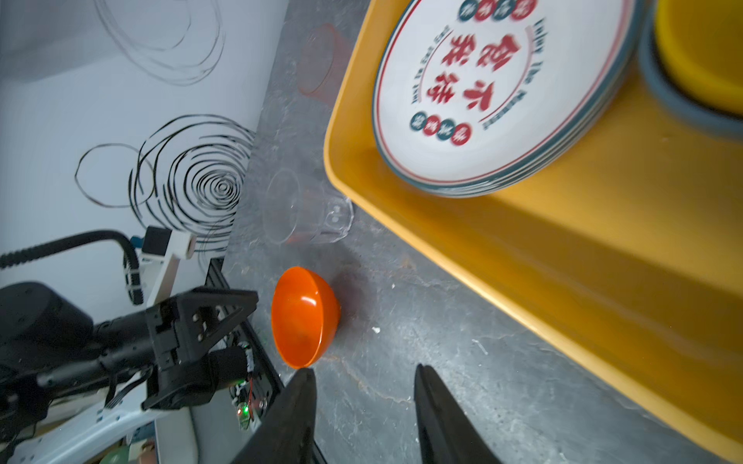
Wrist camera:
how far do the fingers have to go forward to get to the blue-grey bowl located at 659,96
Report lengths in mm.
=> Around 85 millimetres forward.
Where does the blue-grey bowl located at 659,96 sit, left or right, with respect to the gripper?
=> Right!
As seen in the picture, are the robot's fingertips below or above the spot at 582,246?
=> The robot's fingertips appear below the spot at 582,246 in the picture.
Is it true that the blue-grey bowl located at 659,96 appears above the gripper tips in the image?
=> Yes.
